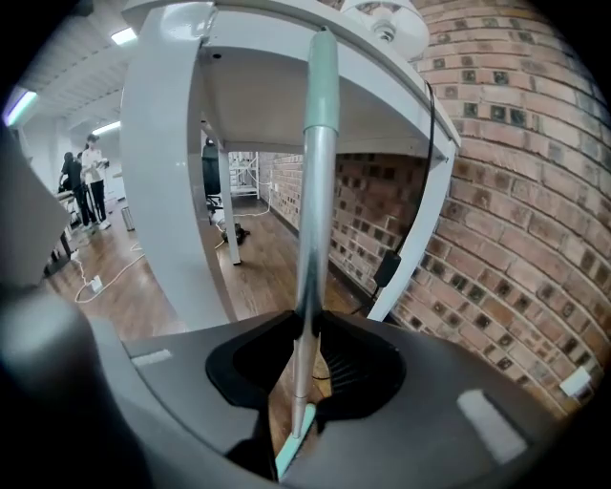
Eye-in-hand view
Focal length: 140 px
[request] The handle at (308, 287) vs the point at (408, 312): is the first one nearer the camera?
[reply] yep
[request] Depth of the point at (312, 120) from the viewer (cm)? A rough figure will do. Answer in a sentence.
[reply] The estimated depth of the point at (312, 120) from the camera is 7 centimetres.
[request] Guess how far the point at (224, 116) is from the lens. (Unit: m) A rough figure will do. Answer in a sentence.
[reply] The estimated depth of the point at (224, 116) from the camera is 0.24 metres.
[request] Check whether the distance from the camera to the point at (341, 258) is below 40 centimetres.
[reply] nope
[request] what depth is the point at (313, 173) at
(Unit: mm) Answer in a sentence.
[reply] The point at (313, 173) appears at a camera distance of 75 millimetres.
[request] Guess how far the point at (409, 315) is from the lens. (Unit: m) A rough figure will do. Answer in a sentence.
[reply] The camera sees the point at (409, 315) at a depth of 0.47 metres.
